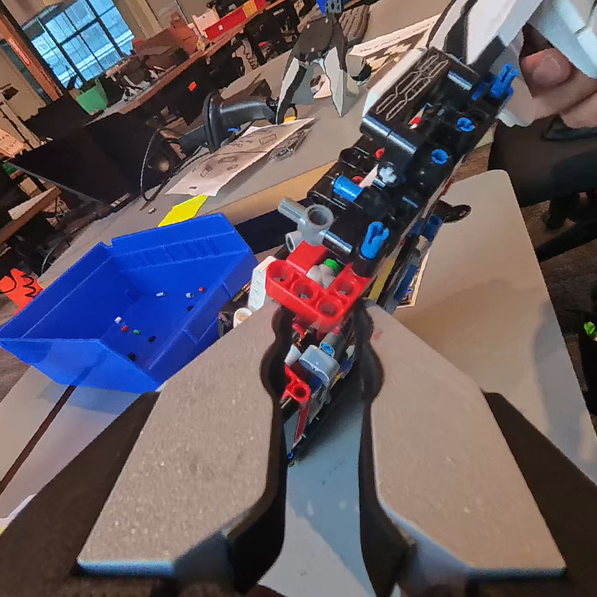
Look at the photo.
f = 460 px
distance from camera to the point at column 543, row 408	281 millimeters
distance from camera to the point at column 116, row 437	83 millimeters
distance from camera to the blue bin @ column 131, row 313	742 millimeters
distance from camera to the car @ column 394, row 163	140 millimeters
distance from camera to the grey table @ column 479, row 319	370 millimeters
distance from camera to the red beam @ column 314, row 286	127 millimeters
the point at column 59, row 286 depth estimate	687 millimeters
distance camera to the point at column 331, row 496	304 millimeters
